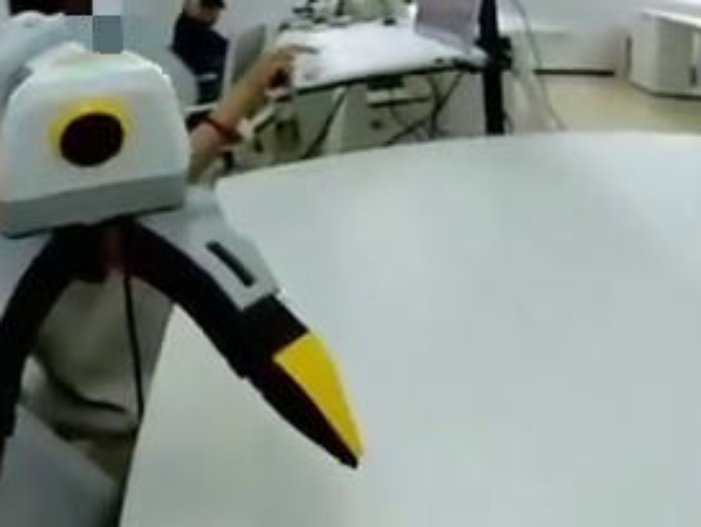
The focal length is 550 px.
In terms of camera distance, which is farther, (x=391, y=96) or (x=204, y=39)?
(x=391, y=96)

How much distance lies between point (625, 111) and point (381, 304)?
12.372 ft

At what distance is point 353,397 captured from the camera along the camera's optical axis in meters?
0.318

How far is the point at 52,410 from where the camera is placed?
2.750 ft

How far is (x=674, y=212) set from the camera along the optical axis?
0.486 metres

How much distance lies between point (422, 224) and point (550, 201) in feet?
0.445

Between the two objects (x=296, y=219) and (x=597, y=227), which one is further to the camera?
(x=296, y=219)

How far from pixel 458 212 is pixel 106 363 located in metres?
0.686

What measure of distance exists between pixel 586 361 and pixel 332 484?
0.176 metres

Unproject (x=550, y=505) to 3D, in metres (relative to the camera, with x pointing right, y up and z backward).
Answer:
(0.098, -0.113, -0.231)

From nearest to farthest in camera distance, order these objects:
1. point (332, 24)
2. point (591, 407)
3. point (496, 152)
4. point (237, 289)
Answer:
point (237, 289) → point (591, 407) → point (496, 152) → point (332, 24)

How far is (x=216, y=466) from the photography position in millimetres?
286

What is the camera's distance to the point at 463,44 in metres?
0.729

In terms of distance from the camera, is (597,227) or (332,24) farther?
(332,24)

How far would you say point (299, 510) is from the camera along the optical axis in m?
0.252

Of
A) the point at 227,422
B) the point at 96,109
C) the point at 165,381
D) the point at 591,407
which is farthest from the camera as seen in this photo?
the point at 165,381

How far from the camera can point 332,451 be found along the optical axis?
0.180 m

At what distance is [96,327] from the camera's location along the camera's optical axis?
882mm

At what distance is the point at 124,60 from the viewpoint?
0.170 metres

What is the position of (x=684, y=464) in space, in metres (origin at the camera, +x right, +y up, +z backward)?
(0.179, -0.096, -0.236)

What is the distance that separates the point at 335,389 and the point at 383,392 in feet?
0.460

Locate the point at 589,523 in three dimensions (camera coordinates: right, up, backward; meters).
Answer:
(0.115, -0.117, -0.218)

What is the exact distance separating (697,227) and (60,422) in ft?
3.230
